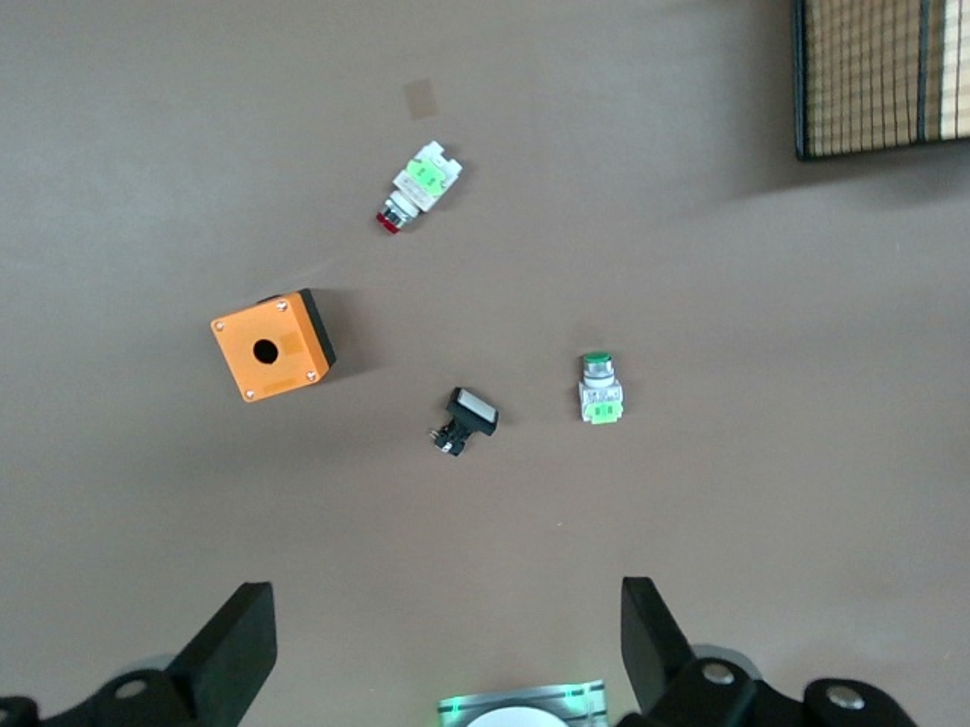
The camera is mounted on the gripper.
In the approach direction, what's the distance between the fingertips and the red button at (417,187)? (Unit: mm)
around 352 mm
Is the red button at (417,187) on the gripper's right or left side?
left
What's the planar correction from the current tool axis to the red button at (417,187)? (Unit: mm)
52 mm to the left; 188 mm up
